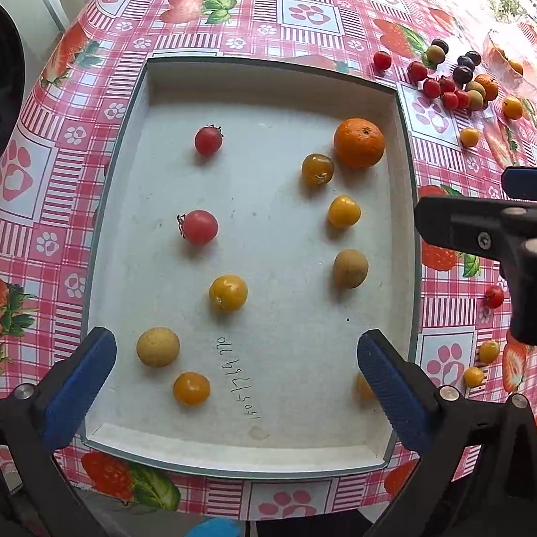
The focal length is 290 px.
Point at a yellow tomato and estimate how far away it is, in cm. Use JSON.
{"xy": [228, 293], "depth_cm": 17.3}
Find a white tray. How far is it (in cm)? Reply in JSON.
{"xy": [270, 79], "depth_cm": 20.7}
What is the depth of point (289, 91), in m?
0.21
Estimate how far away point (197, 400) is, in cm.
16.2
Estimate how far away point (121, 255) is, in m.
0.20
